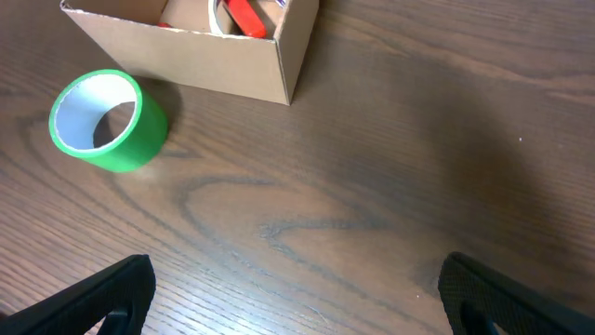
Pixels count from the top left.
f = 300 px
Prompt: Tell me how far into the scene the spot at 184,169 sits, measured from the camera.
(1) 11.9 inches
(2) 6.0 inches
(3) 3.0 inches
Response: (1) 11.9 inches

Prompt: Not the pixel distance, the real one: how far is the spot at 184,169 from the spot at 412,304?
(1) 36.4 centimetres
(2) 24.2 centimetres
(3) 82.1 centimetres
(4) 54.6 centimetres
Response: (2) 24.2 centimetres

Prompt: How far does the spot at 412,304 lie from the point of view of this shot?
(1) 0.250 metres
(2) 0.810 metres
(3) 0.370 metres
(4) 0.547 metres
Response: (1) 0.250 metres

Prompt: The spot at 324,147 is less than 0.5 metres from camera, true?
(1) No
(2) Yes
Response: (2) Yes

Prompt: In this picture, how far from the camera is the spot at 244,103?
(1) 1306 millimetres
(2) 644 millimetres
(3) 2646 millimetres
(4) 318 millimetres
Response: (4) 318 millimetres

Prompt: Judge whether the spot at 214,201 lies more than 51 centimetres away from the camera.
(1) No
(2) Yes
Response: (1) No

